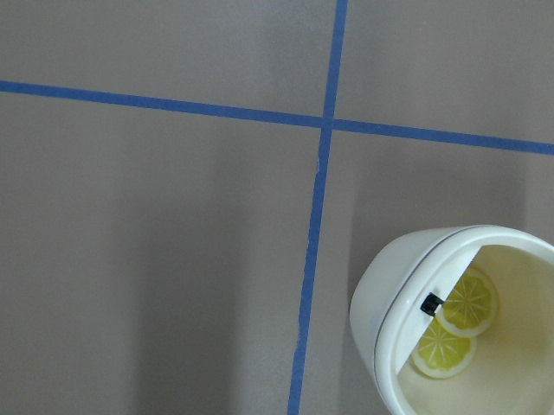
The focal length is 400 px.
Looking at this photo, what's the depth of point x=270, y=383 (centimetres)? I'd say 35.8 cm.
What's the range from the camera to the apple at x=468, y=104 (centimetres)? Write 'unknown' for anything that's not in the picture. unknown
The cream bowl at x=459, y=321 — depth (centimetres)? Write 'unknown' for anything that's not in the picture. Approximately 34.6 cm.
